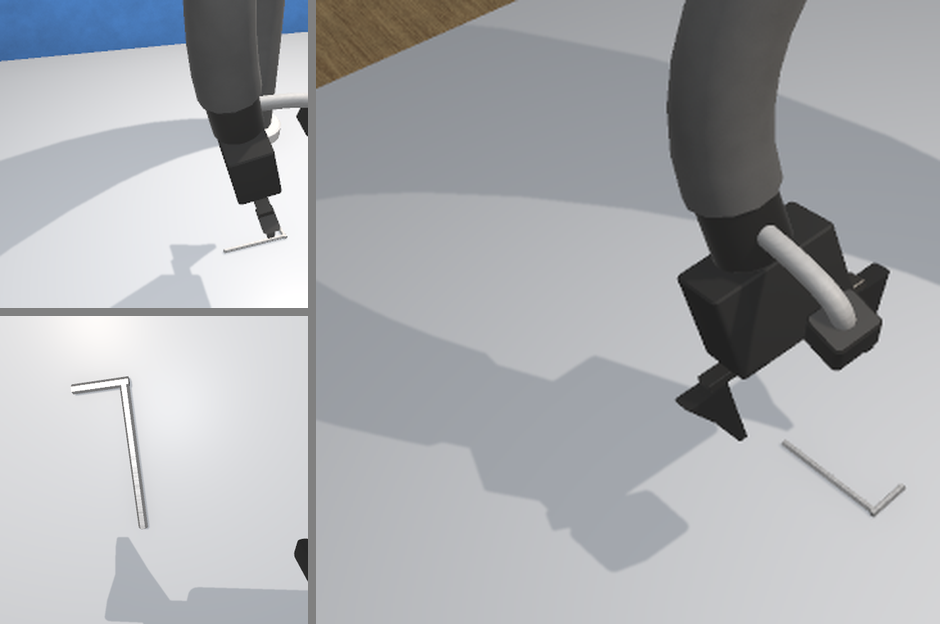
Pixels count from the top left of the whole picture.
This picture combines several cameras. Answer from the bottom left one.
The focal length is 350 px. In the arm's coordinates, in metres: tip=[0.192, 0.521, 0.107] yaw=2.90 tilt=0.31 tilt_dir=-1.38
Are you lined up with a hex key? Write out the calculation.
Hex key: pixel (129, 433)
Spot straight below the gripper: (160, 476)
Offset right in the picture ≈ -0.017 m
Offset up in the picture ≈ 0.024 m
Picture right, in the arm's axes = (cos(yaw), sin(yaw)) = (cos(2.90), sin(2.90)) = (-0.971, 0.239)
Picture up, in the arm's axes = (-sin(yaw), cos(yaw)) = (-0.239, -0.971)
Move = offset right × picture right + offset up × picture up = -0.017 × (-0.971, 0.239) + 0.024 × (-0.239, -0.971) = (0.011, -0.027) m
New position = tip + move = (0.192, 0.521) + (0.011, -0.027) = (0.203, 0.494) m
Distance to move = √(0.011² + (-0.027)²) = 0.029 m
Lined up (within 0.02 m)? 0.029 ≥ 0.02, so no
